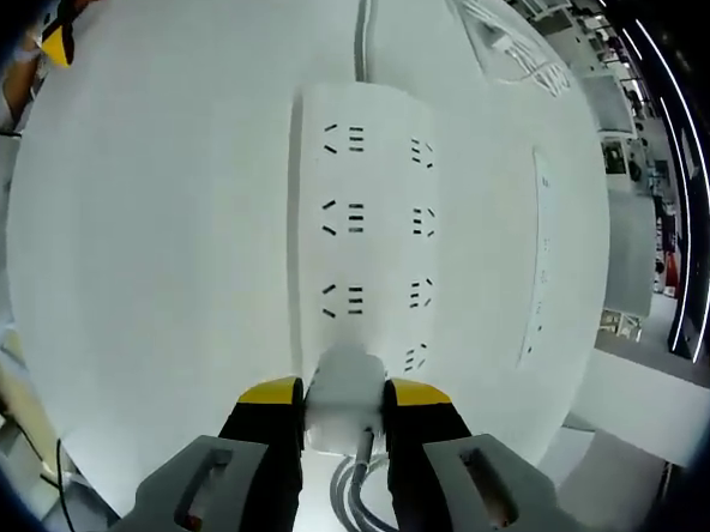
(1) How far is the point at (334, 423) from the white charger at (344, 391)? [mm] Leave out the unit.
Solution: 14
(2) How far is the point at (439, 134) from the point at (515, 249)? [mm] Leave out the unit.
Solution: 147
(3) How far is the point at (311, 405) from the point at (236, 379)? [mm] Leave out the unit.
Solution: 96
(4) How far is the point at (392, 86) from the point at (483, 203)? [mm] Leave out the unit.
Solution: 130
(5) Has the white charger at (344, 391) got more than 50 mm of space between it and the camera? Write 1 for yes and 0 for no.
Solution: 1
(6) the depth at the point at (236, 379)? [mm] Leave out the unit.
Solution: 149
